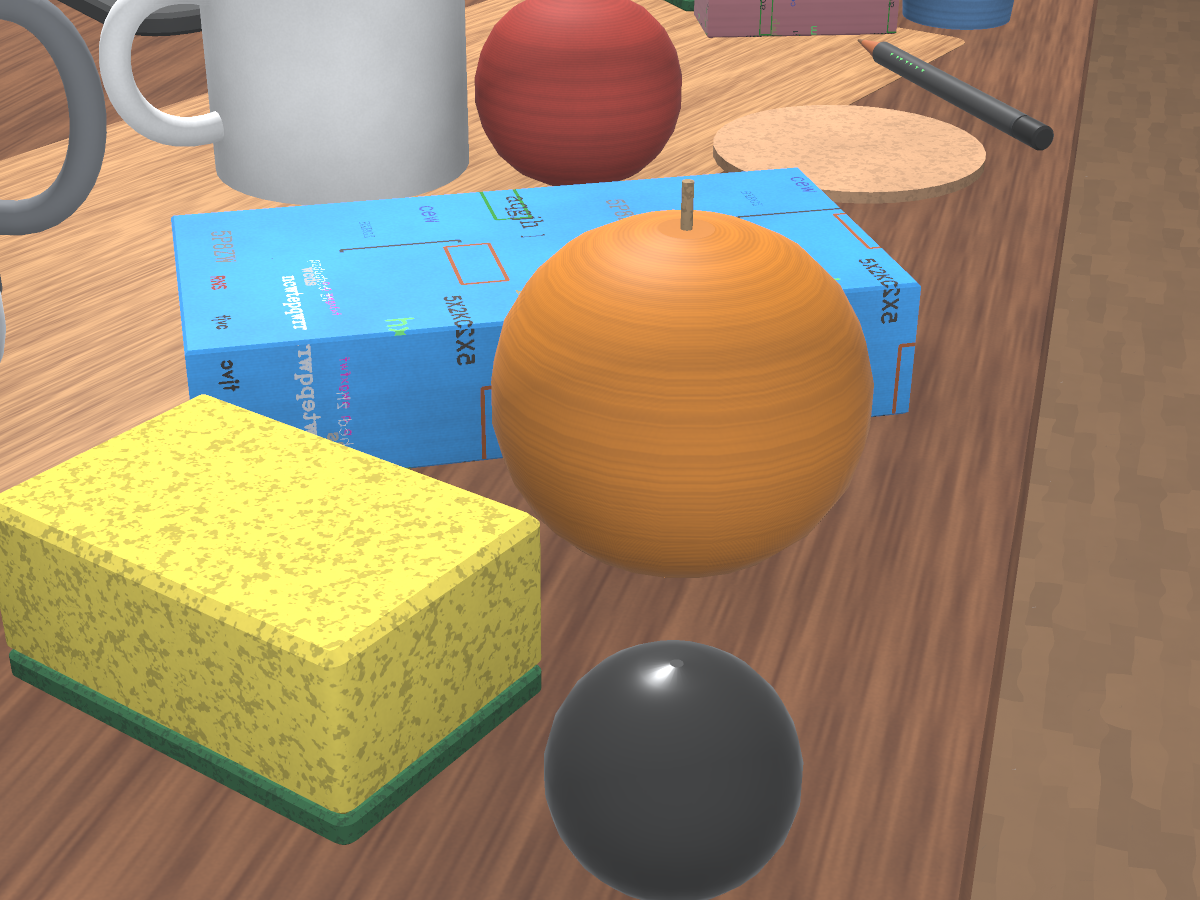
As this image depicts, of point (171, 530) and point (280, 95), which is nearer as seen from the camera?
point (171, 530)

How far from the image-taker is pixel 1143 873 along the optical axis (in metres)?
1.182

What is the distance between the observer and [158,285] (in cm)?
52.2

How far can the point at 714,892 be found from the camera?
28.1 centimetres

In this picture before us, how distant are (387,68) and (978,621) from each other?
29.3 cm

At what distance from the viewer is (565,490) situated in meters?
0.353

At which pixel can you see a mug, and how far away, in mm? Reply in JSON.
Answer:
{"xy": [314, 95], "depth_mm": 564}

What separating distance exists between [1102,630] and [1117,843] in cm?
26.5

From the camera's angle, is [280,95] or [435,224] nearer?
[435,224]

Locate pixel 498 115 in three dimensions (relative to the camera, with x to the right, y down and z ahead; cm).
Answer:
(-3.3, -10.9, 57.2)

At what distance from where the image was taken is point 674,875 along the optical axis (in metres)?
0.275

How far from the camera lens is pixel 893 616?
14.60 inches

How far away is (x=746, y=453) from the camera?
0.342 m

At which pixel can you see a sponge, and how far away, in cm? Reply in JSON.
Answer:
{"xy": [273, 609], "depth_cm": 29.9}

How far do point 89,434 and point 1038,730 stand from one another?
1014 mm

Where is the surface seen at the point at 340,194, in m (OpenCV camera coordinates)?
(-0.086, -0.084, 0.581)

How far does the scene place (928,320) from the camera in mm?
505

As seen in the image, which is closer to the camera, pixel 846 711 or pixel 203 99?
pixel 846 711

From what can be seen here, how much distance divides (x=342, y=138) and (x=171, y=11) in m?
0.234
